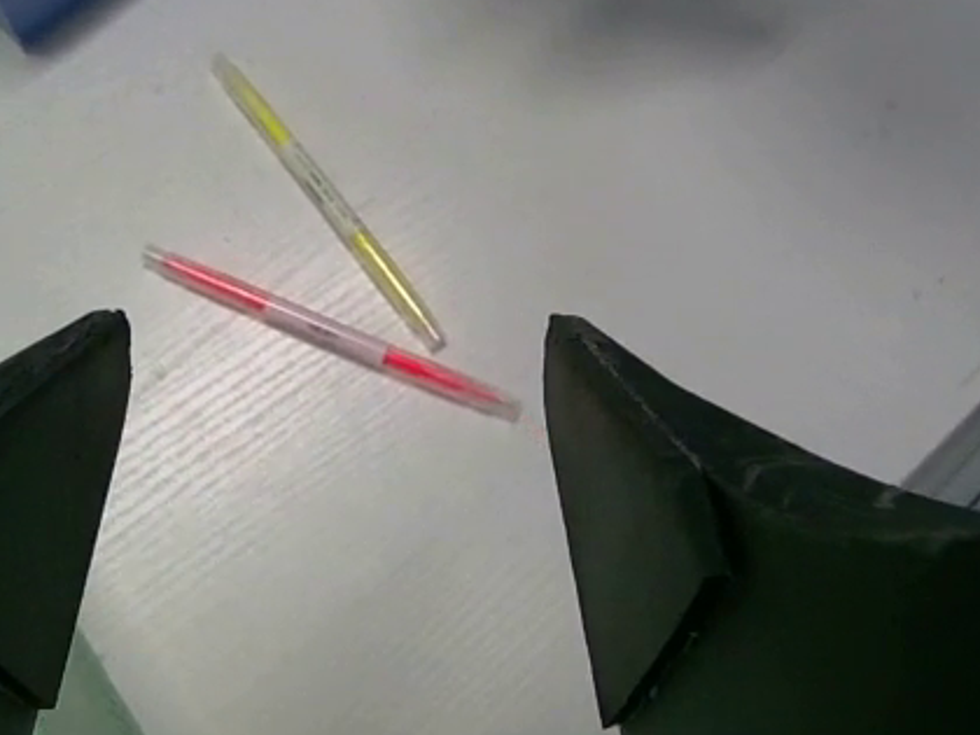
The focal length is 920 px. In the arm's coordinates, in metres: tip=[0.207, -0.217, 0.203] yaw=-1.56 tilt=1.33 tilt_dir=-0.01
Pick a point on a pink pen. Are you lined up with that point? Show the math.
Pink pen: at (220, 288)
Going straight down, the gripper lands at: (320, 513)
Error right in the picture ≈ -0.040 m
Error up in the picture ≈ 0.081 m
Picture right, in the arm's axes = (cos(yaw), sin(yaw)) = (cos(-1.56), sin(-1.56)) = (0.011, -1.000)
Picture up, in the arm's axes = (-sin(yaw), cos(yaw)) = (1.000, 0.011)
Move = error right × picture right + error up × picture up = -0.040 × (0.011, -1.000) + 0.081 × (1.000, 0.011) = (0.081, 0.041) m
Target = tip + move = (0.207, -0.217) + (0.081, 0.041) = (0.288, -0.176) m
Distance to move = √(0.081² + 0.041²) = 0.091 m
Lined up (within 0.02 m)? 0.091 ≥ 0.02, so no
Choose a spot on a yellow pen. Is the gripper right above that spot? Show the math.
Yellow pen: at (353, 234)
Going straight down, the gripper lands at: (320, 513)
Error right in the picture ≈ 0.010 m
Error up in the picture ≈ 0.106 m
Picture right, in the arm's axes = (cos(yaw), sin(yaw)) = (cos(-1.56), sin(-1.56)) = (0.011, -1.000)
Picture up, in the arm's axes = (-sin(yaw), cos(yaw)) = (1.000, 0.011)
Move = error right × picture right + error up × picture up = 0.010 × (0.011, -1.000) + 0.106 × (1.000, 0.011) = (0.106, -0.009) m
Target = tip + move = (0.207, -0.217) + (0.106, -0.009) = (0.313, -0.226) m
Distance to move = √(0.106² + (-0.009)²) = 0.106 m
Lined up (within 0.02 m)? 0.106 ≥ 0.02, so no
